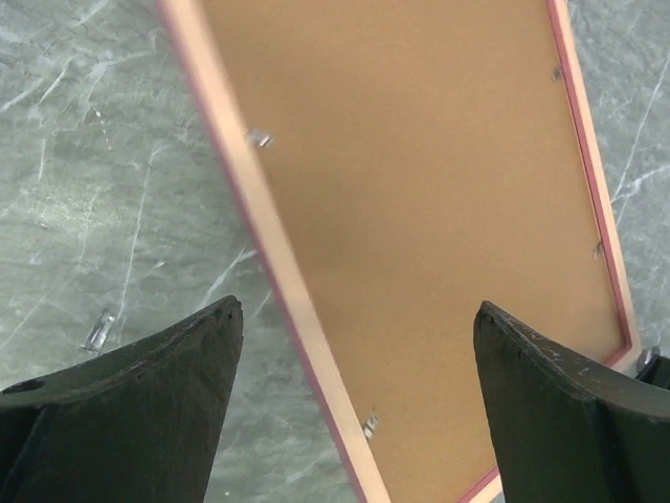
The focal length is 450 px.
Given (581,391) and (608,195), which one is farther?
(608,195)

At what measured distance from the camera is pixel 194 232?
268 mm

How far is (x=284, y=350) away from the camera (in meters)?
0.293

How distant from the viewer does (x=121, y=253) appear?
0.252m

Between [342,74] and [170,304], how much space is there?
17.8 centimetres

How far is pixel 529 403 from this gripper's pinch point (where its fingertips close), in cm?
6.8

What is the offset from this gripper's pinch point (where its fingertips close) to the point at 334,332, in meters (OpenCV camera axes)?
(-0.008, 0.035, 0.150)

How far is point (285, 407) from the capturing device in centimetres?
29.3

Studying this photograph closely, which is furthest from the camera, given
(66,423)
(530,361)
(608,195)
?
(608,195)

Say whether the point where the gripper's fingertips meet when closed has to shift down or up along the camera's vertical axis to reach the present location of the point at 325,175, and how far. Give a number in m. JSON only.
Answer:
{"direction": "up", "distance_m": 0.067}

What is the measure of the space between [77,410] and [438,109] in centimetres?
31.6

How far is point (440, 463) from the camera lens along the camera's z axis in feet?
1.123

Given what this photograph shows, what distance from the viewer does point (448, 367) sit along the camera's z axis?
0.344m

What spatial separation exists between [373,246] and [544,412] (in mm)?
230

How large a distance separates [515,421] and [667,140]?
55.8cm

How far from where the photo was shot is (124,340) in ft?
0.829

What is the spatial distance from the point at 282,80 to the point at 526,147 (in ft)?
0.732

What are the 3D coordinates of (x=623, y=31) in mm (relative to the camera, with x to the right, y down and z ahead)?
(310, -236, 456)

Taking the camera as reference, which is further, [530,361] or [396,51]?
[396,51]

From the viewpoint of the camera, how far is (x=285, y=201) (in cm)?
28.2

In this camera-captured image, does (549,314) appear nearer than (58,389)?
No

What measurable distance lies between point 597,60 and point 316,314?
39.1 centimetres

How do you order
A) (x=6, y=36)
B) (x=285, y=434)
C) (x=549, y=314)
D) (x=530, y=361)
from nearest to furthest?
(x=530, y=361) < (x=6, y=36) < (x=285, y=434) < (x=549, y=314)

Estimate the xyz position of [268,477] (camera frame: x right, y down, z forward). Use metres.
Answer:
(-0.042, 0.143, 0.289)

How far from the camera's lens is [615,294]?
0.449 m

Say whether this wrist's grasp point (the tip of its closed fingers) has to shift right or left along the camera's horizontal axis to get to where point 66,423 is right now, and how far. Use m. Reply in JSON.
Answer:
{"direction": "left", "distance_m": 0.046}

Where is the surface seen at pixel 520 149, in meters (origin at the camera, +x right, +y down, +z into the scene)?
(0.160, -0.088, 0.376)
